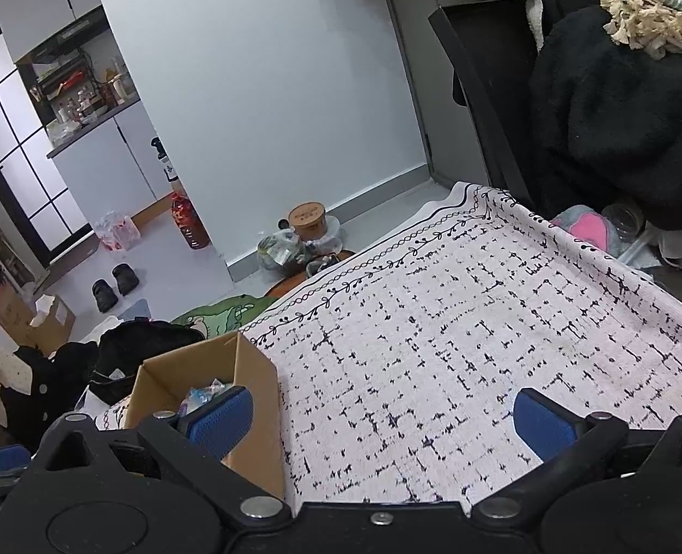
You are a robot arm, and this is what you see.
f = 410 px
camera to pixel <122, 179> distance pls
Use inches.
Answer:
From the viewpoint of this photo, pixel <122, 179> is 87.2 inches away.
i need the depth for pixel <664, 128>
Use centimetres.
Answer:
Relative to the camera, pixel <664, 128> sits at a depth of 31.7 centimetres.
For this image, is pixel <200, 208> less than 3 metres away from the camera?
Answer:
yep
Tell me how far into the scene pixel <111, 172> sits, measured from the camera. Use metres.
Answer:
Pixel <111, 172> appears at a camera distance of 2.164 metres.
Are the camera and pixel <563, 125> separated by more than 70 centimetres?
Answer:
nope
